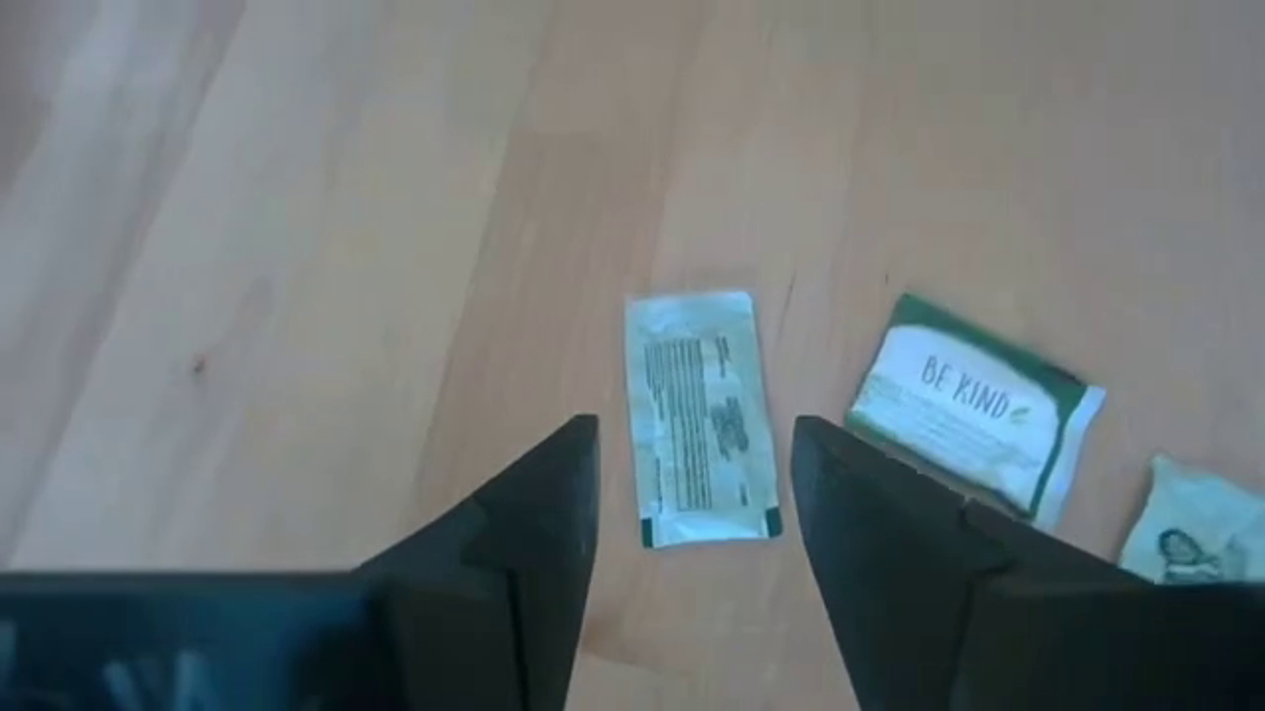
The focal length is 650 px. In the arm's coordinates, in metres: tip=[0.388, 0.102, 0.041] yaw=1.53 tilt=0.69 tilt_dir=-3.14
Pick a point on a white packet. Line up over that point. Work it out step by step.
White packet: at (696, 413)
Going straight down, the gripper lands at: (683, 494)
Gap right in the picture: about 0.004 m
Gap up in the picture: about 0.019 m
Picture right, in the arm's axes = (cos(yaw), sin(yaw)) = (cos(1.53), sin(1.53)) = (0.041, 0.999)
Picture up, in the arm's axes = (-sin(yaw), cos(yaw)) = (-0.999, 0.041)
Move = gap right * picture right + gap up * picture up = 0.004 * (0.041, 0.999) + 0.019 * (-0.999, 0.041) = (-0.019, 0.005) m
New position = tip + move = (0.388, 0.102) + (-0.019, 0.005) = (0.369, 0.107) m
Length of the move = sqrt((-0.019)^2 + 0.005^2) = 0.01965 m
Lined up to begin with (within 0.02 m)? 0.01965 < 0.02, so yes
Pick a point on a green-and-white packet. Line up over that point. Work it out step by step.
Green-and-white packet: at (967, 403)
Going straight down, the gripper lands at: (683, 494)
Gap right in the picture: about 0.069 m
Gap up in the picture: about 0.021 m
Picture right, in the arm's axes = (cos(yaw), sin(yaw)) = (cos(1.53), sin(1.53)) = (0.041, 0.999)
Picture up, in the arm's axes = (-sin(yaw), cos(yaw)) = (-0.999, 0.041)
Move = gap right * picture right + gap up * picture up = 0.069 * (0.041, 0.999) + 0.021 * (-0.999, 0.041) = (-0.018, 0.070) m
New position = tip + move = (0.388, 0.102) + (-0.018, 0.070) = (0.370, 0.172) m
Length of the move = sqrt((-0.018)^2 + 0.070^2) = 0.072 m
Lined up to begin with (within 0.02 m)? 0.072 >= 0.02, so no
